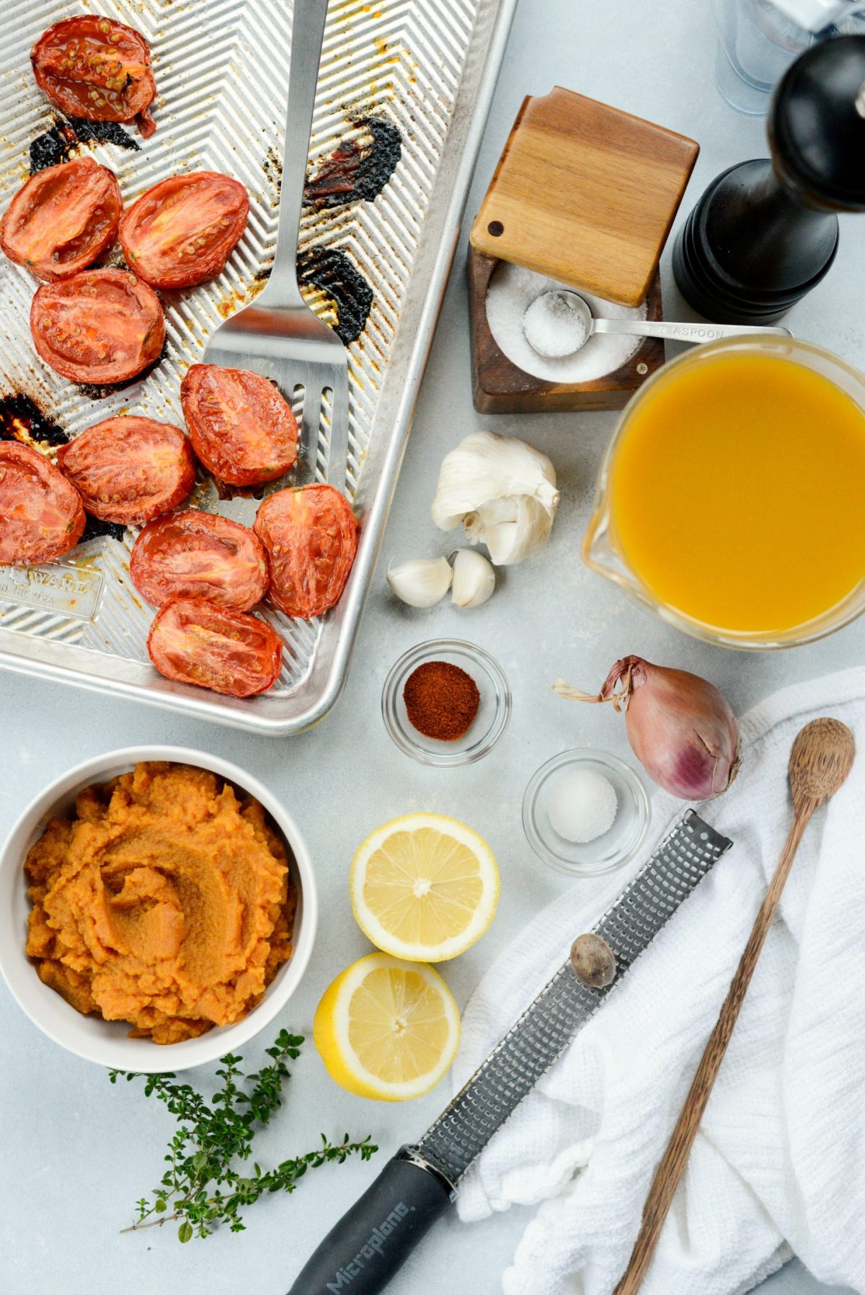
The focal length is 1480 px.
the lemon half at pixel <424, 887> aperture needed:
2.5 inches
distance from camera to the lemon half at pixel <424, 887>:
24.8 inches
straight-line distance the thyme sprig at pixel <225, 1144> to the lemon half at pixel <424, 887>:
5.5 inches
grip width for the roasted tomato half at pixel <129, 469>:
1.8 inches
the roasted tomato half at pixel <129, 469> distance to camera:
24.5 inches
